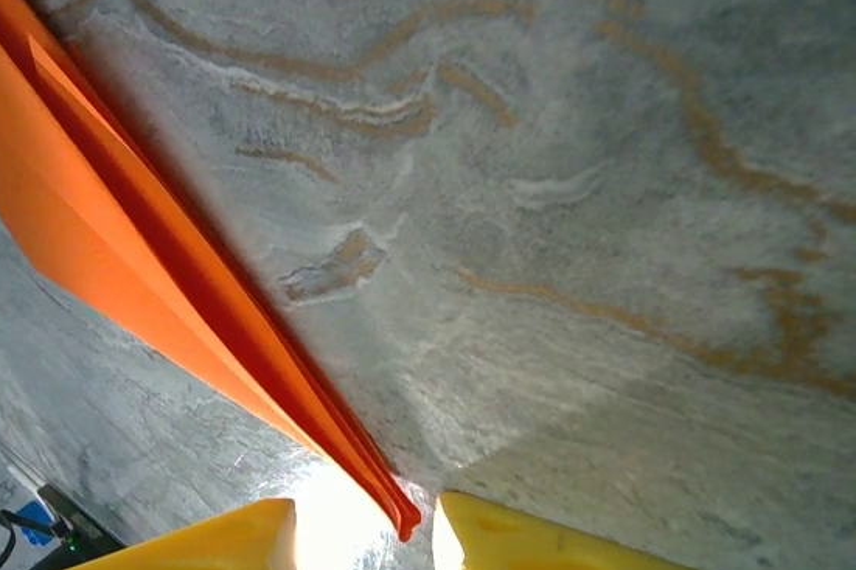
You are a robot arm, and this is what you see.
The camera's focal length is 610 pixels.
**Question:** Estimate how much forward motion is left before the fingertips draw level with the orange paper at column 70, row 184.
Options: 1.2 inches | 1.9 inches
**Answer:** 1.9 inches

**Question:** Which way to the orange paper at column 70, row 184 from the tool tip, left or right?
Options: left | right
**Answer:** left

